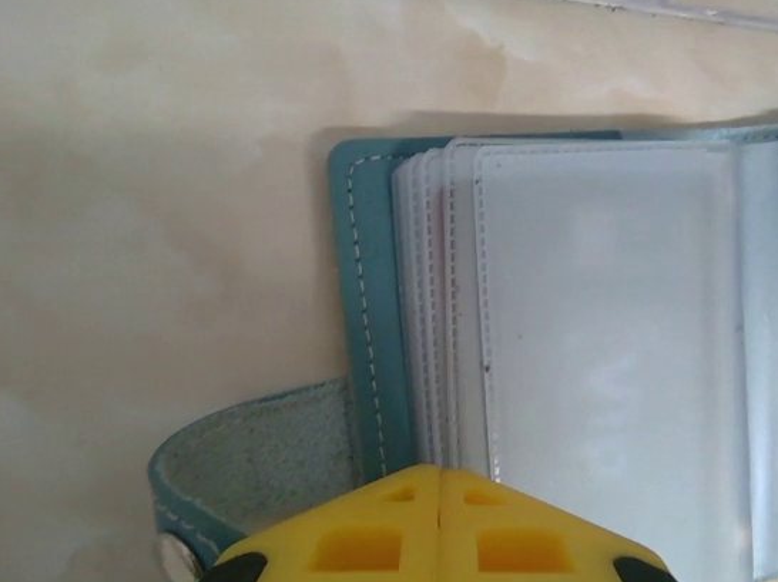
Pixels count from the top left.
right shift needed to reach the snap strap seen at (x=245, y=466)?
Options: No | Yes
No

